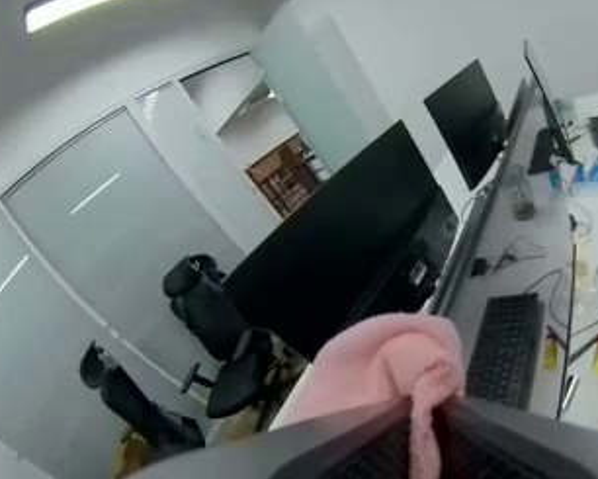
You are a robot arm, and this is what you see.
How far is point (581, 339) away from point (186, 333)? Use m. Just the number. 2.460
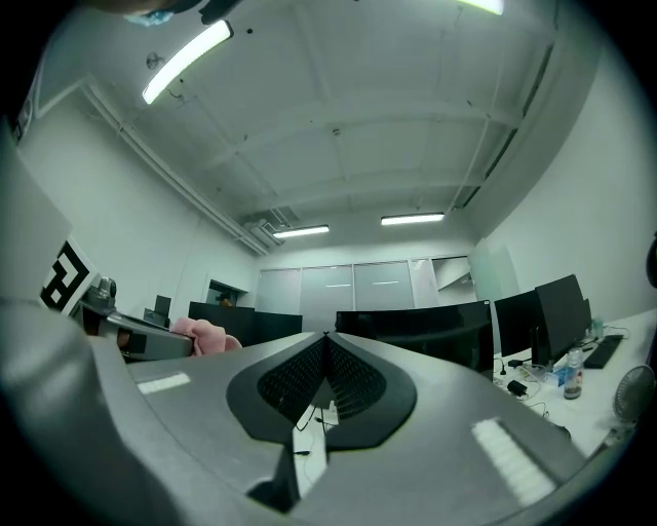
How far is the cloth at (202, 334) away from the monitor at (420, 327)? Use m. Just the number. 0.594
